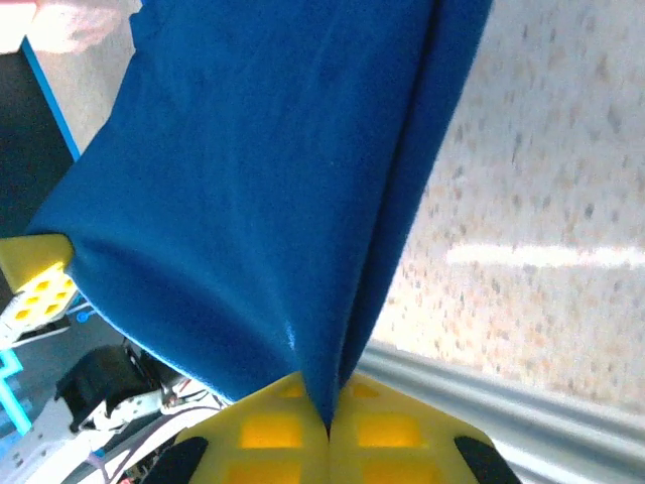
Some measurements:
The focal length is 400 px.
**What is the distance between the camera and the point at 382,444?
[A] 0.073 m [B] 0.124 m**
A

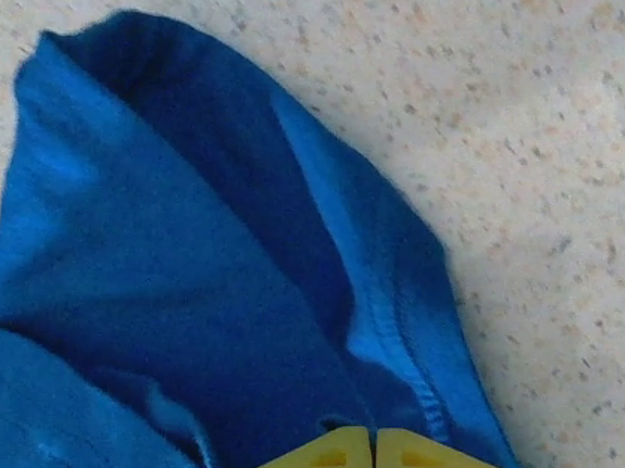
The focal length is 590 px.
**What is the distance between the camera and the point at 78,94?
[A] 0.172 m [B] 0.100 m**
A

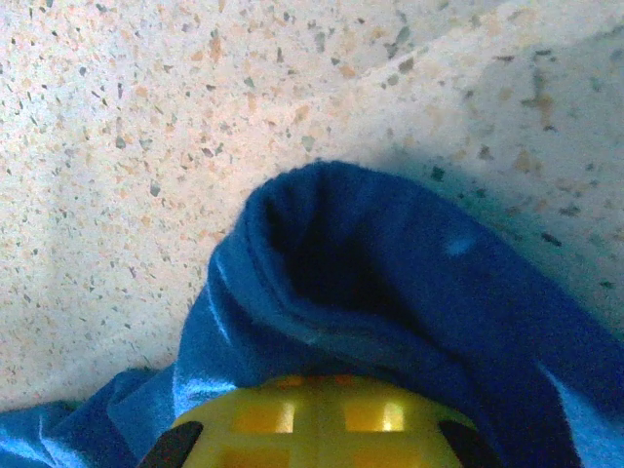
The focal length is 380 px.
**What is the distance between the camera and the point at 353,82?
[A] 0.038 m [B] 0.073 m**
B

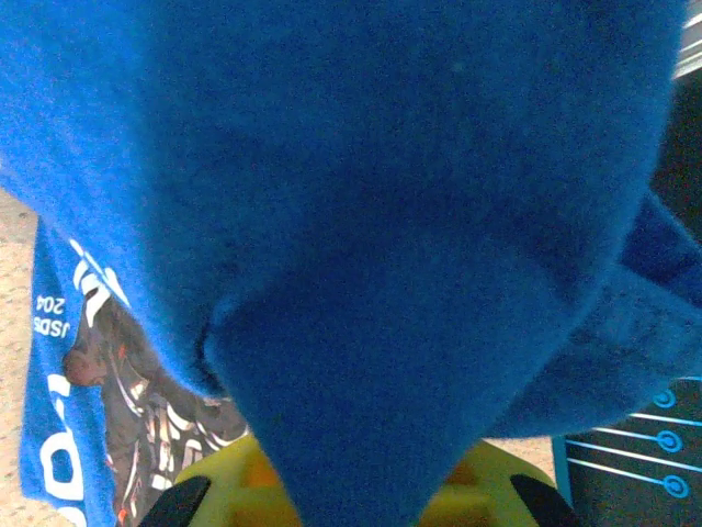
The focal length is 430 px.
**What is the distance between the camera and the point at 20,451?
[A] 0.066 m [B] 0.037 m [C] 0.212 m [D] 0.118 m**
C

